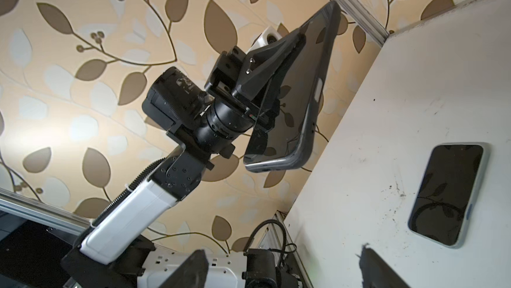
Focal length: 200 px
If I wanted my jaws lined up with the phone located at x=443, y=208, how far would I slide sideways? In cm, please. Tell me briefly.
About 24.1 cm to the right, I think.

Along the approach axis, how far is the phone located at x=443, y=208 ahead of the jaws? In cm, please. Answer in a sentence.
That'd be 16.1 cm.

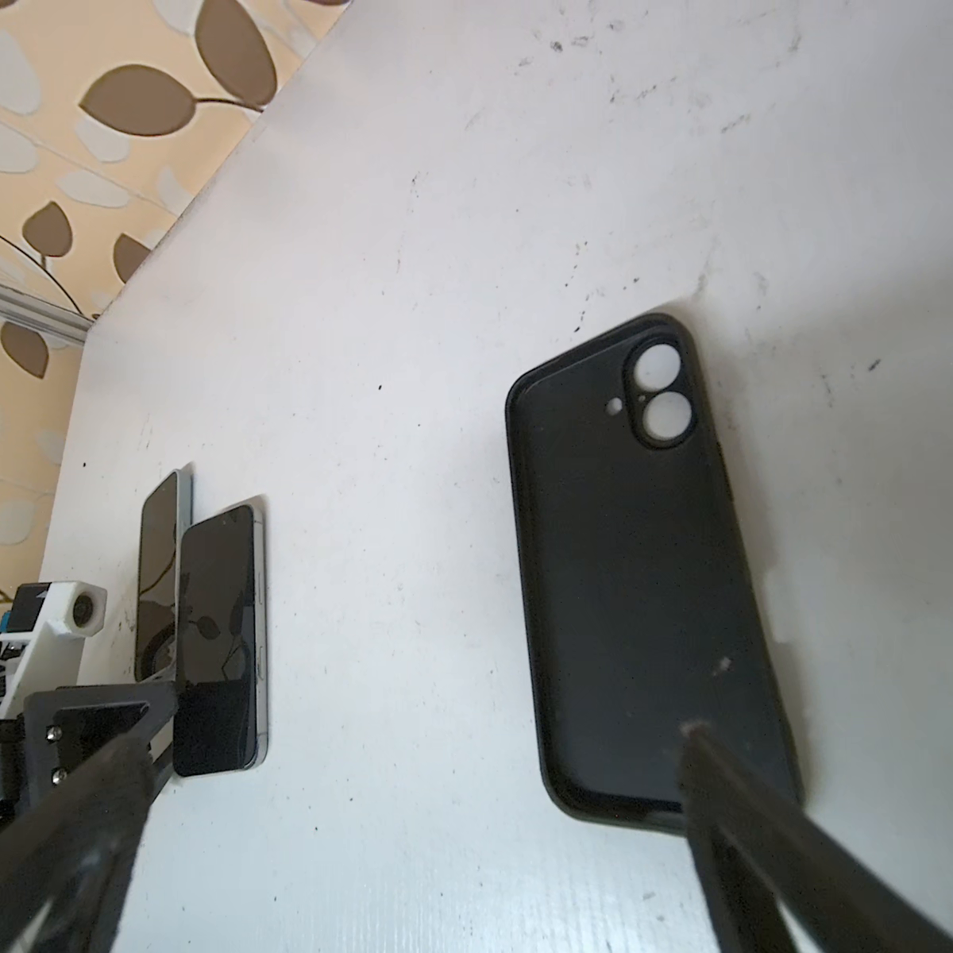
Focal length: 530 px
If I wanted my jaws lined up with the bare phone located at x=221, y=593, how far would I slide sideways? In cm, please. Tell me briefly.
About 12.2 cm to the left, I think.

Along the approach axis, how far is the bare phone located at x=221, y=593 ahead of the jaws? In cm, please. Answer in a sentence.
That'd be 21.7 cm.

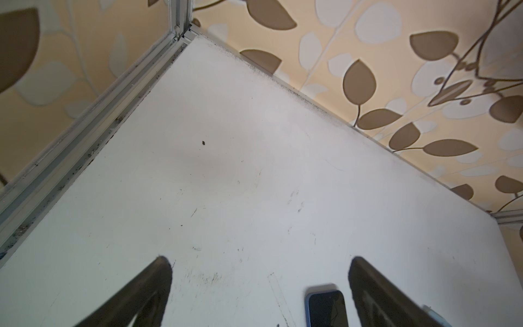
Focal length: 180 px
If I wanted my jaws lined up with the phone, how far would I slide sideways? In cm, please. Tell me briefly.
About 10.1 cm to the right, I think.

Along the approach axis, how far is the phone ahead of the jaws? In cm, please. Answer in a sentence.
That'd be 9.1 cm.

